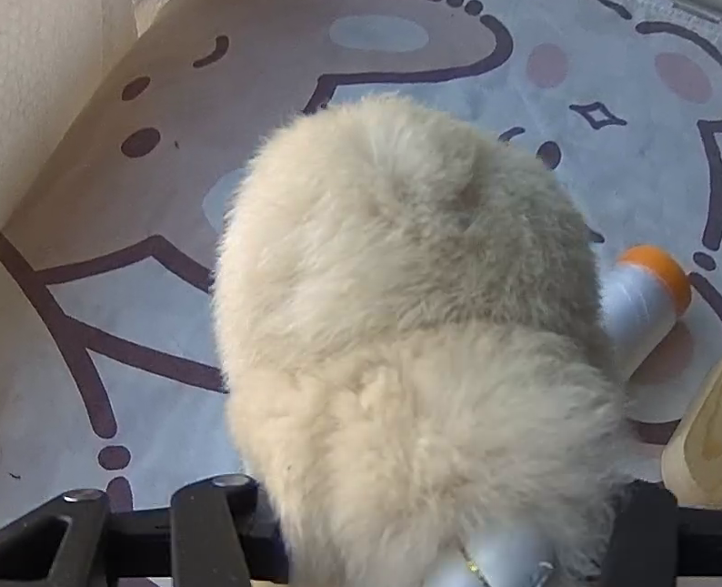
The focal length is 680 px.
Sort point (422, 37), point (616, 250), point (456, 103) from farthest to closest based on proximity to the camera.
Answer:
point (422, 37) > point (456, 103) > point (616, 250)

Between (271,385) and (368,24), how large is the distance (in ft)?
1.267

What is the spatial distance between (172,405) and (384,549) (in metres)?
0.225

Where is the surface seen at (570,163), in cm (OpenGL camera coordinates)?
(12.2, 7.7, -37.9)

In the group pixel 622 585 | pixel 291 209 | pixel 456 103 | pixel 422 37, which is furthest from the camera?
pixel 422 37

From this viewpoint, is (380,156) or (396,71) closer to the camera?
(380,156)

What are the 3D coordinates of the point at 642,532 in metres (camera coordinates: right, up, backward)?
(0.037, -0.032, -0.081)

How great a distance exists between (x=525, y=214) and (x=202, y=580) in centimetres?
8.1

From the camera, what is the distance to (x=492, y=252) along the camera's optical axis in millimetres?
111

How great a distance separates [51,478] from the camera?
27.8 centimetres

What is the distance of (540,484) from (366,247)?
0.045 metres

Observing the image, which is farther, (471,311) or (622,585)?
(471,311)

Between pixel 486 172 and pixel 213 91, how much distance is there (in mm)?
321

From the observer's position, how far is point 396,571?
0.091m

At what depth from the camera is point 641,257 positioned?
0.990 feet

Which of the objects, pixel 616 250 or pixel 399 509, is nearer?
pixel 399 509

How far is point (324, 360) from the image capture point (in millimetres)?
105

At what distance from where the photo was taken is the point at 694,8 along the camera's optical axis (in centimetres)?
45.7

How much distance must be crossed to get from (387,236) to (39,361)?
0.862 ft

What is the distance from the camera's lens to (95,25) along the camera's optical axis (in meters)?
0.376

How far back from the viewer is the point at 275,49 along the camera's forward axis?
1.385 feet

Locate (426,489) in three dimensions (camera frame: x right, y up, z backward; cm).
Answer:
(0.9, -2.7, -9.2)

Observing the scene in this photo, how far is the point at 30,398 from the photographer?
299 millimetres
